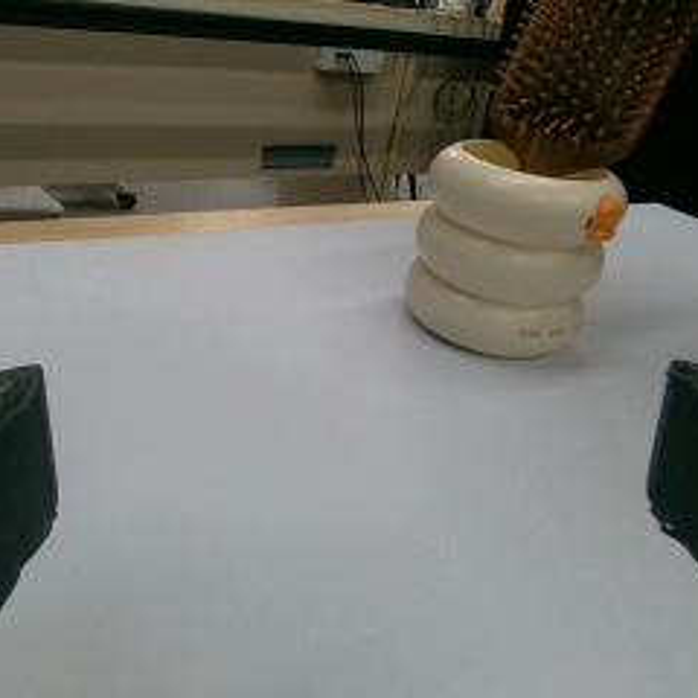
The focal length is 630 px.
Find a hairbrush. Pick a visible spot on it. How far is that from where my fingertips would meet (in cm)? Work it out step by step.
Where the fingertips would meet: at (339, 390), depth ≈ 11.4 cm
Hairbrush: at (594, 53), depth ≈ 31.5 cm
Ahead = object depth - fingertip depth = 31.5 - 11.4 = 20.1 cm
Right of the fingertips ≈ 14.6 cm
Down from the fingertips ≈ -15.6 cm
Distance = √(ahead² + right² + down²) = √(20.1² + 14.6² + (-15.6)²) = 29.3 cm
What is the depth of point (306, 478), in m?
0.249
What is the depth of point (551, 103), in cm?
32.4
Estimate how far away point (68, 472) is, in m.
0.238
